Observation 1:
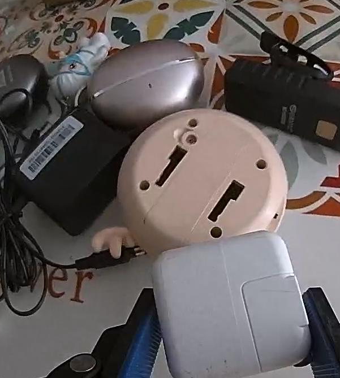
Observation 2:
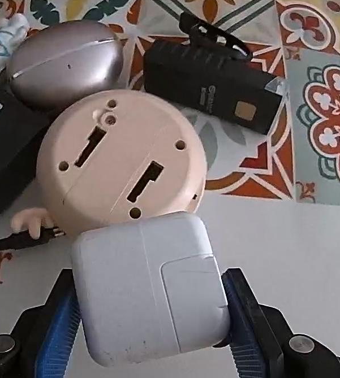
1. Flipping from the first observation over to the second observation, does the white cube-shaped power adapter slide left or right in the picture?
left
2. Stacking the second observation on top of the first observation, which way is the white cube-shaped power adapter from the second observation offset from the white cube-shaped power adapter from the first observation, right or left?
left
